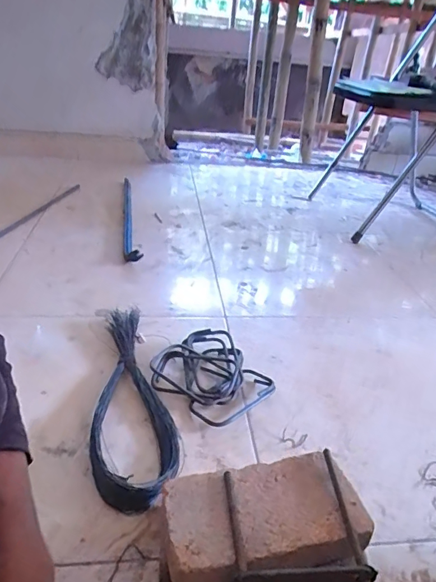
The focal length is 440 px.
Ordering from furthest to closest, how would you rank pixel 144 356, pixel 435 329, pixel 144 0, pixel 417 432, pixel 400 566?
pixel 144 0 > pixel 435 329 > pixel 144 356 > pixel 417 432 > pixel 400 566

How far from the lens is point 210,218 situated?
4.565 ft

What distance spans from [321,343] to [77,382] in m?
0.471

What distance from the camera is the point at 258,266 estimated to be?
1.169 meters

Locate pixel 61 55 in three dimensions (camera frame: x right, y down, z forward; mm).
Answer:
(-517, -776, 1467)

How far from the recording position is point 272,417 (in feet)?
2.342

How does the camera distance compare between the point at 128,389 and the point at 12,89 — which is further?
the point at 12,89

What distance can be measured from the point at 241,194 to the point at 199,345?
96.6 centimetres

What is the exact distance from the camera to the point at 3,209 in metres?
1.680

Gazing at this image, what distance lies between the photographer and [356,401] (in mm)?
761

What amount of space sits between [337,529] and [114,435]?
1.110 feet

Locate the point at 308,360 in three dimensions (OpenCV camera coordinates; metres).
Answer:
(0.172, 0.132, 0.846)

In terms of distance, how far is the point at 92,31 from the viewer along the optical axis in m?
1.401

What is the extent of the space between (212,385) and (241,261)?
492mm

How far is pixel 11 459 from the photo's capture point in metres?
0.327

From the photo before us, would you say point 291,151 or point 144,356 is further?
point 291,151

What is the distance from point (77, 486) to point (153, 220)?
2.917 feet

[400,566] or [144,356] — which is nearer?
[400,566]

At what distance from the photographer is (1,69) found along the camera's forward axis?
59.29 inches

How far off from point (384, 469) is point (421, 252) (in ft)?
2.821

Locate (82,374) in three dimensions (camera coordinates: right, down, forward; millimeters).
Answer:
(-233, 142, 760)

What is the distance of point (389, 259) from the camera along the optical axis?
1.271 meters

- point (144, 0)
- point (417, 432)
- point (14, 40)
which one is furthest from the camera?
point (14, 40)
